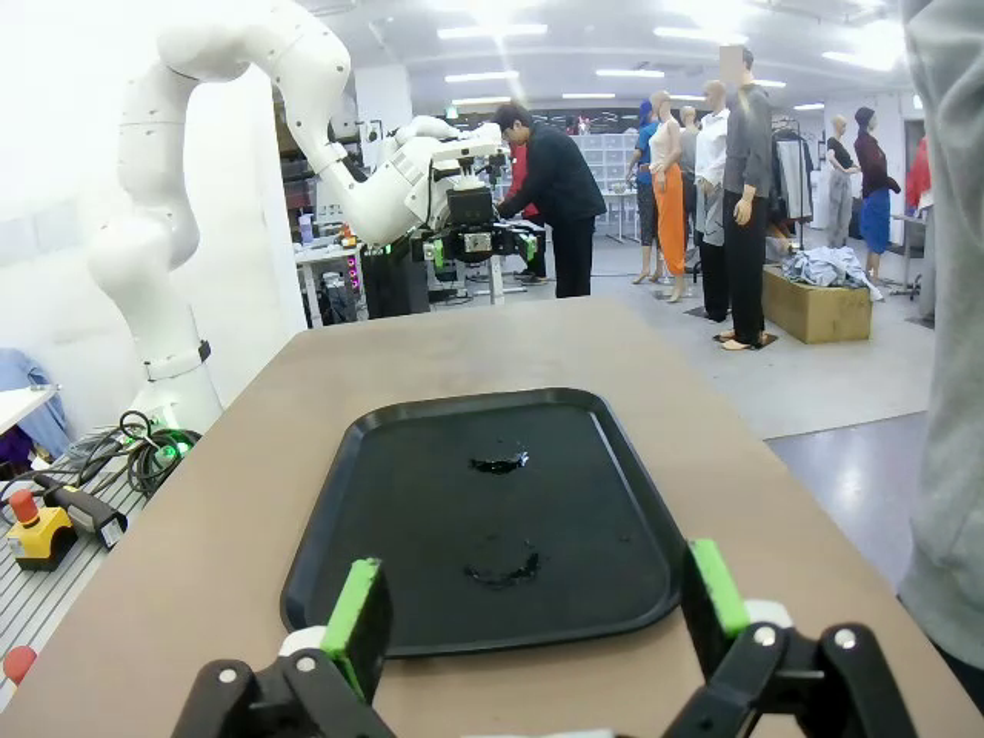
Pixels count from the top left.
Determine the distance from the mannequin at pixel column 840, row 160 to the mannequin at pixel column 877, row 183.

0.83 m.

